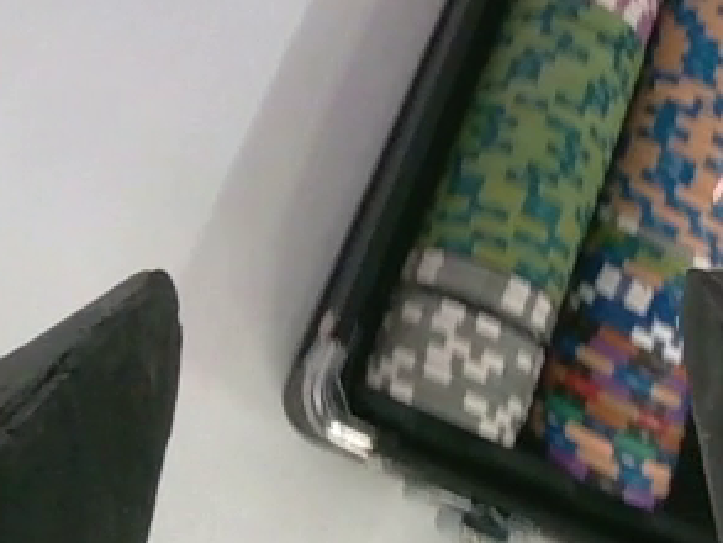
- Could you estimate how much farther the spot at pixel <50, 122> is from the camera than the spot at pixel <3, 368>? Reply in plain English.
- How much farther the spot at pixel <50, 122> is than the spot at pixel <3, 368> from the camera: 0.149 meters.
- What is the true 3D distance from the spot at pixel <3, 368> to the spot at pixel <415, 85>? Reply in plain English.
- distance from the spot at pixel <3, 368> to the spot at pixel <415, 85> is roughly 0.194 meters
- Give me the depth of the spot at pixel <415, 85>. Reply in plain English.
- From the lens, the spot at pixel <415, 85> is about 0.289 meters away.
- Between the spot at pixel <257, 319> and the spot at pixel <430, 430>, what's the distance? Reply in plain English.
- The spot at pixel <257, 319> and the spot at pixel <430, 430> sit about 0.056 meters from each other.
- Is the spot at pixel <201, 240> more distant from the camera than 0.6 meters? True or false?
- false
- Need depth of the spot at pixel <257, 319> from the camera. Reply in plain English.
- The range from the camera to the spot at pixel <257, 319> is 0.271 meters.
